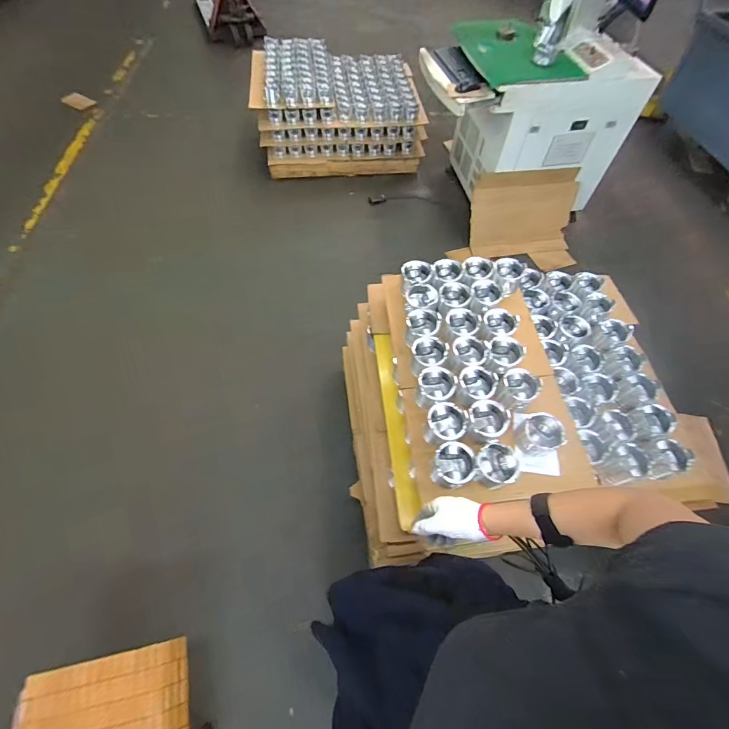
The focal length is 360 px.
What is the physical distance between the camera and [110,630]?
5.047ft

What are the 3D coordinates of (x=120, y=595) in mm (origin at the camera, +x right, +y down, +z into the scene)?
(-1089, 1035, 1608)

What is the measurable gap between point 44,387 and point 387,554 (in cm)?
158.8

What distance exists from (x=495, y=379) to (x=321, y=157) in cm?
221.0

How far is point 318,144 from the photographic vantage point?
2.401 m

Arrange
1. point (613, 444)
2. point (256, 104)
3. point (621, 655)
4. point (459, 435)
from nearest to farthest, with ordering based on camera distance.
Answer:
point (621, 655) → point (459, 435) → point (613, 444) → point (256, 104)

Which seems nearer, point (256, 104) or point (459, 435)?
point (459, 435)

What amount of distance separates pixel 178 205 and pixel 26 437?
146.5cm

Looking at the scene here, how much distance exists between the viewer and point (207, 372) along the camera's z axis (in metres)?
2.053

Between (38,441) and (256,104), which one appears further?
(256,104)

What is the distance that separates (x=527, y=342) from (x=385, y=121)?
1963 millimetres

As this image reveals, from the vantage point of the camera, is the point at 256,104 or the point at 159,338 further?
the point at 256,104

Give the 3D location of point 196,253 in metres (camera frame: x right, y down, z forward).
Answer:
(-0.948, -0.629, 2.030)

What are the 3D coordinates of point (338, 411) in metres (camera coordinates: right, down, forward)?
(-0.156, 0.287, 2.182)

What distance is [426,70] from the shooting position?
76.15 inches

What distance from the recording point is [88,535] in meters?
1.612

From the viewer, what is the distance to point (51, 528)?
4.882 ft

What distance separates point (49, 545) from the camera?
146.8cm

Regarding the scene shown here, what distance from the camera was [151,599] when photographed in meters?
1.688

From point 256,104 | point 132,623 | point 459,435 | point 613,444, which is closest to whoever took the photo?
point 459,435

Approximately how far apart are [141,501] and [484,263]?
191.9cm

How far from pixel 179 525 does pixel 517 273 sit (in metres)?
1.984

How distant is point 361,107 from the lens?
228.0cm
